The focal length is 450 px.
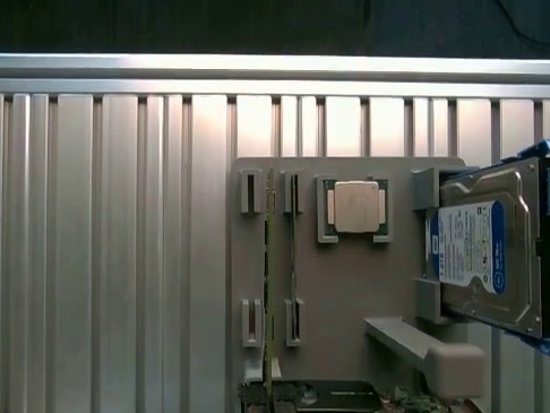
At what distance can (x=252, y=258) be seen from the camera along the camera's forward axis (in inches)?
15.20

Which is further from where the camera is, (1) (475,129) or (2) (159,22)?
(2) (159,22)

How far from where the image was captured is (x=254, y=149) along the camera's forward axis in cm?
39.9

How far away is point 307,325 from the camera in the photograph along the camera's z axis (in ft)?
1.26

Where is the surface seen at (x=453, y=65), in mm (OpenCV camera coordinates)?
(161, -128, 420)

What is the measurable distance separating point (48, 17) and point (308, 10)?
72.4cm

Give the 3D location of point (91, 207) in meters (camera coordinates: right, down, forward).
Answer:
(-0.162, 0.001, 0.382)

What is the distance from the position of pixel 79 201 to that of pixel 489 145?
371 millimetres

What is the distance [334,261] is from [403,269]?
0.06 m

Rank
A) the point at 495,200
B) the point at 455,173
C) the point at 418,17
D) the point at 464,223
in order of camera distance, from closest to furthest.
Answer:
1. the point at 495,200
2. the point at 464,223
3. the point at 455,173
4. the point at 418,17

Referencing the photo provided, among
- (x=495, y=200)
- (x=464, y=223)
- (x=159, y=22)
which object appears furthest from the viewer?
(x=159, y=22)

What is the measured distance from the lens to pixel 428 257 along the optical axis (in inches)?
15.23

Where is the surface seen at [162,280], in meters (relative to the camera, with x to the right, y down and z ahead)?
(-0.099, 0.065, 0.382)

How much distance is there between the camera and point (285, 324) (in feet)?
1.24

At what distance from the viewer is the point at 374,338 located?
390 mm

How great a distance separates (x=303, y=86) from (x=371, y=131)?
0.07 metres

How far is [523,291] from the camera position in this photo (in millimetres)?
264

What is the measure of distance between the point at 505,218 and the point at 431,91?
17.6 centimetres

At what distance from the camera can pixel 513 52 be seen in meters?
1.36

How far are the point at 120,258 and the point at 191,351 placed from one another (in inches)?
4.03

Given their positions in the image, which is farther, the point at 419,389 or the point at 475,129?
the point at 475,129

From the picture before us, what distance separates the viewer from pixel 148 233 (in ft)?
1.26
